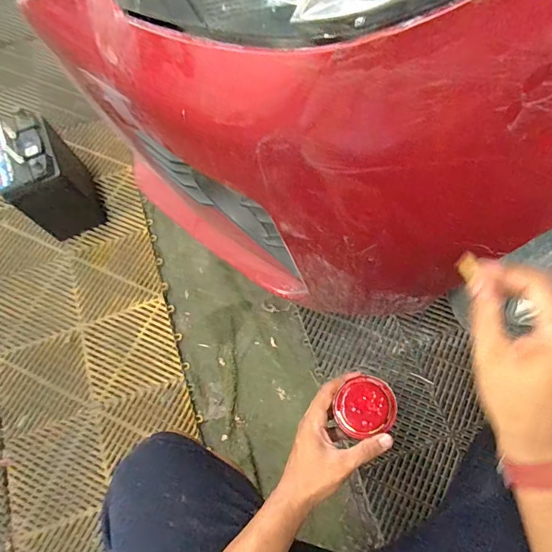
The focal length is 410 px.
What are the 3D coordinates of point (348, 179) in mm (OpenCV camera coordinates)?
(65, -79, 359)

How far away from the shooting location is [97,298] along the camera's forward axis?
102.2cm

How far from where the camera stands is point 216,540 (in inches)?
17.67

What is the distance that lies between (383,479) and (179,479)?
1.393 feet

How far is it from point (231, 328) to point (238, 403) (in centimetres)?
17.1

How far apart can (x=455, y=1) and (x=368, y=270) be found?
11.15 inches

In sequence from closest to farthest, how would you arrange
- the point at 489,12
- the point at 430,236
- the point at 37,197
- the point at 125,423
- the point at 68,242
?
the point at 489,12 → the point at 430,236 → the point at 125,423 → the point at 37,197 → the point at 68,242

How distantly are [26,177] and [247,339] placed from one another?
0.565 meters

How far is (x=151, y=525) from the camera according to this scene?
1.534ft

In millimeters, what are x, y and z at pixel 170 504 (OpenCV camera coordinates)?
(-120, 269, 470)

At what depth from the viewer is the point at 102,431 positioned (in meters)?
0.881

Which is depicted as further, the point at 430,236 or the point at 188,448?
the point at 188,448

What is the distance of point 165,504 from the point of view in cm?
47.1

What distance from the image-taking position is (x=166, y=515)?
466 millimetres

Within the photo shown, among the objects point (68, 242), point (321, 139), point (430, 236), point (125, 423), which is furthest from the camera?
point (68, 242)

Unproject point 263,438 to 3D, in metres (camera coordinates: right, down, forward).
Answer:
(-0.023, 0.341, 0.831)

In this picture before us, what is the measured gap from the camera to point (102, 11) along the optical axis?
0.410 metres

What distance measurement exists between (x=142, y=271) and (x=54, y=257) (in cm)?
21.9

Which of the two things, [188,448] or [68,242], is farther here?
[68,242]

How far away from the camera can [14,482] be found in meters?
0.859

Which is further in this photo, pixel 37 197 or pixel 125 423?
pixel 37 197

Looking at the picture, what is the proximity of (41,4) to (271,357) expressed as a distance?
0.657m

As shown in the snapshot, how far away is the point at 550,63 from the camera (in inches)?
10.31
